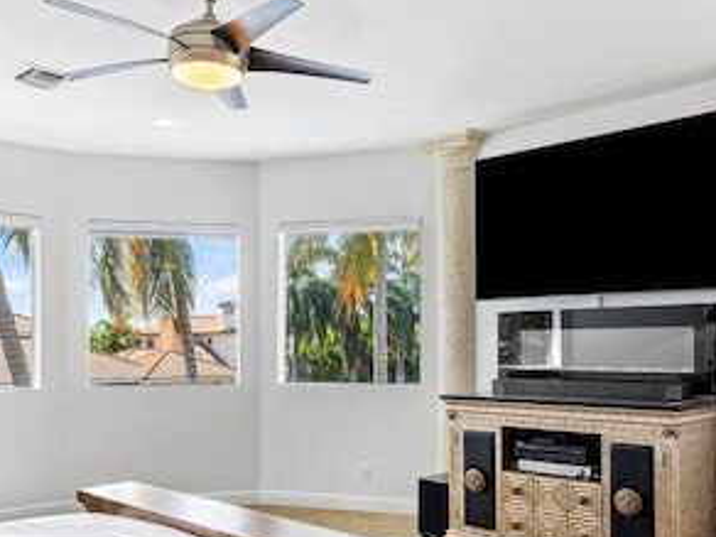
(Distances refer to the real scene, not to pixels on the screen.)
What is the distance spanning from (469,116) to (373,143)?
2.82ft

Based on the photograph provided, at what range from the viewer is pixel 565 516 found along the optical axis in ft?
13.5

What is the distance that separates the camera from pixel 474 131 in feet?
17.5

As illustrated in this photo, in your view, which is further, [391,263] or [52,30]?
[391,263]

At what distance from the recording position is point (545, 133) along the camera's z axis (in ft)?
16.7

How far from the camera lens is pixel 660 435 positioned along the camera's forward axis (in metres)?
3.81

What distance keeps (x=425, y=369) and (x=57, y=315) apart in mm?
2614

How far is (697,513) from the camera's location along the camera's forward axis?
12.9ft

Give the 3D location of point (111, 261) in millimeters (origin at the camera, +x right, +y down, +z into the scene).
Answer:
(-1803, -43, 5890)

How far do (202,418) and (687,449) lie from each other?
3.43 m

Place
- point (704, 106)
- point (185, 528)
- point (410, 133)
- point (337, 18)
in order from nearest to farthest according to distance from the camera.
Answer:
point (185, 528) < point (337, 18) < point (704, 106) < point (410, 133)

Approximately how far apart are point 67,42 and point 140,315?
2623 millimetres

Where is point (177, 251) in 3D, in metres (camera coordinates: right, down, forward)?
(-1.36, -0.12, 6.10)

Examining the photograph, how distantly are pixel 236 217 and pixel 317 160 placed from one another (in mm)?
741

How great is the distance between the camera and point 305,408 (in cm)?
594

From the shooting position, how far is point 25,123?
16.4 ft

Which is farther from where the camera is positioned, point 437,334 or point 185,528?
point 437,334

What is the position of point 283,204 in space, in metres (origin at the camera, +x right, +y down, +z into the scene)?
(-0.57, -0.46, 6.15)

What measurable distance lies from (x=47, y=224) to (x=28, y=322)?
2.29ft

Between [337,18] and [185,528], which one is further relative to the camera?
[337,18]

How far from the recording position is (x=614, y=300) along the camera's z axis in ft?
15.4

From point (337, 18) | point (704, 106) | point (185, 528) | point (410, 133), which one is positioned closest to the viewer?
point (185, 528)

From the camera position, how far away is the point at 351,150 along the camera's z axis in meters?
5.91
